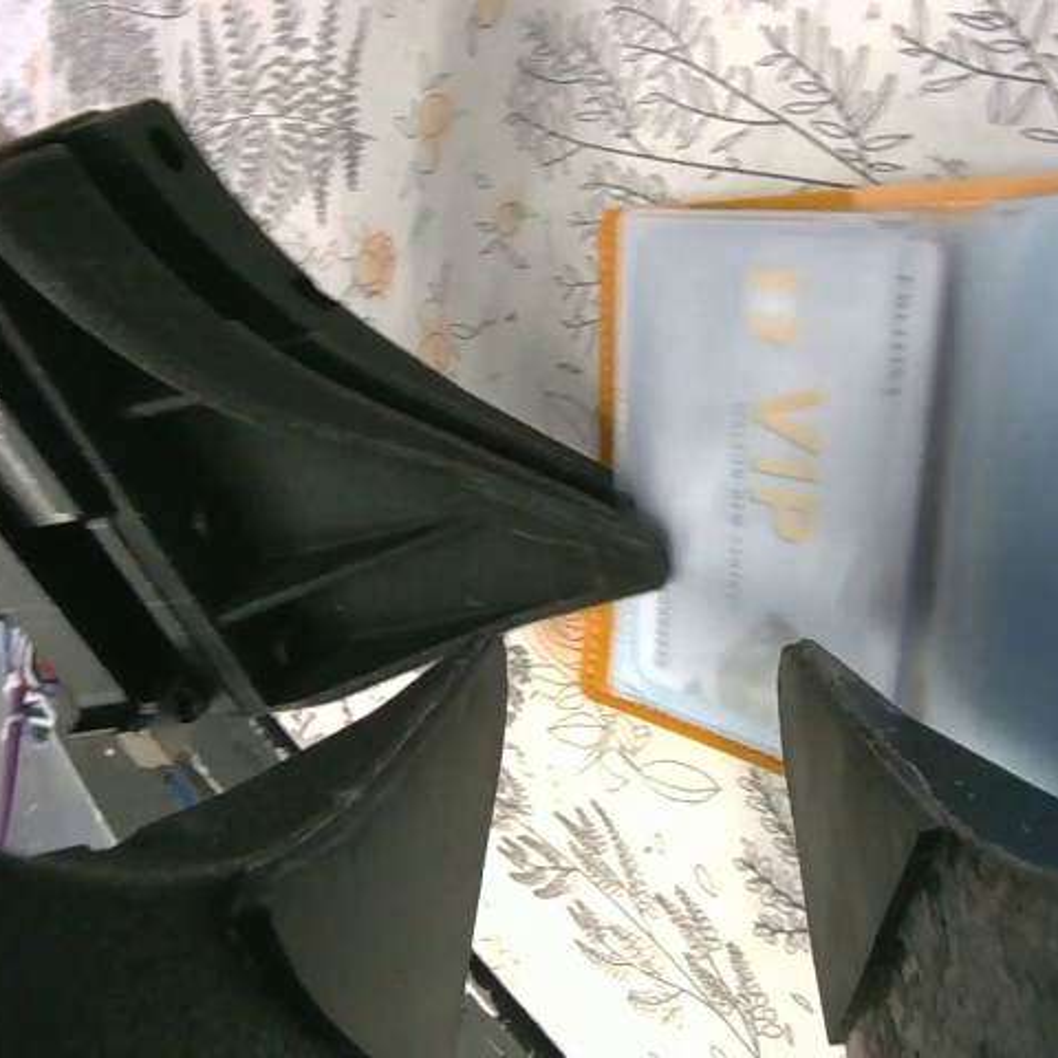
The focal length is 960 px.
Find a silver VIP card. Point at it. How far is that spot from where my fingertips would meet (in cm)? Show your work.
Where the fingertips would meet: at (641, 658), depth ~ 14.9 cm
Silver VIP card: at (776, 303), depth ~ 16.1 cm
Ahead = object depth - fingertip depth = 16.1 - 14.9 = 1.2 cm
Right of the fingertips ~ 2.3 cm
Down from the fingertips ~ -5.8 cm
Distance = sqrt(ahead**2 + right**2 + down**2) = sqrt(1.2**2 + 2.3**2 + (-5.8)**2) = 6.4 cm
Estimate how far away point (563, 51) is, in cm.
21.2
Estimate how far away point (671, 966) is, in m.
0.202
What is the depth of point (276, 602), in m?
0.168
